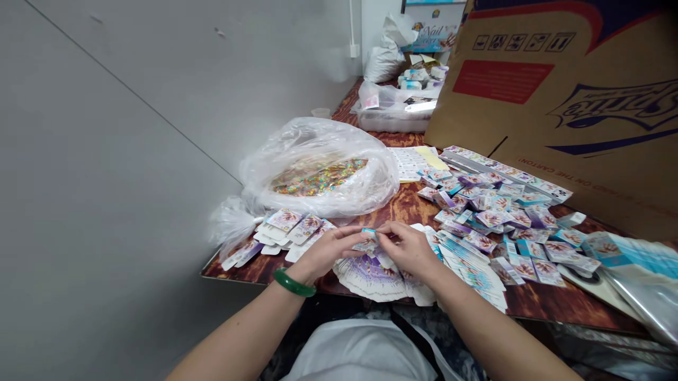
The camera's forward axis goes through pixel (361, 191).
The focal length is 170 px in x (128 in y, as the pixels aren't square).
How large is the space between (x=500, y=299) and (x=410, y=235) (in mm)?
255

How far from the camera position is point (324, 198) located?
428mm

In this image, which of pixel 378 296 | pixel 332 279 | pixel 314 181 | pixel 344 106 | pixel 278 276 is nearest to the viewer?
pixel 278 276

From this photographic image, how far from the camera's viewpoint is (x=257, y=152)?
0.409m

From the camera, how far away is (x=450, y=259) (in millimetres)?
326

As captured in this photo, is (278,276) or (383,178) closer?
(278,276)

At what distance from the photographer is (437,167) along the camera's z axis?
0.566 meters

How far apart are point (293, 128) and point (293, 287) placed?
1.446ft

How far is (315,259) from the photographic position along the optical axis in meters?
0.238

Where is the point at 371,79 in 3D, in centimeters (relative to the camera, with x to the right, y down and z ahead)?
(8.9, -135.8, 153.2)

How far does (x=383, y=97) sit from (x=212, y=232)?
952 mm

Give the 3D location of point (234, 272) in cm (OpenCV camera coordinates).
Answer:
(-27.1, 23.3, 35.7)

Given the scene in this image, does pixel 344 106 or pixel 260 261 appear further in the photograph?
pixel 344 106

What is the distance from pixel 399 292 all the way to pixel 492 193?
34.3cm

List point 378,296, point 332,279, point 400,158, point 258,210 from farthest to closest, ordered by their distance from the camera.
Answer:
point 400,158 > point 258,210 > point 332,279 > point 378,296

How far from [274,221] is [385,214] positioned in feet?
0.889

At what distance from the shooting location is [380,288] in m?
0.300

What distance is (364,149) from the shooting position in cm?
46.4

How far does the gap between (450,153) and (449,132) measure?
0.107m

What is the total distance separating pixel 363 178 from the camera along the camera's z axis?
0.438 m

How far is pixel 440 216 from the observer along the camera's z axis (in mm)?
430

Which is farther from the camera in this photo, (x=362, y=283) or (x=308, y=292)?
(x=362, y=283)

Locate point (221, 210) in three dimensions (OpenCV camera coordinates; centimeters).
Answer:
(-30.8, 5.7, 36.7)
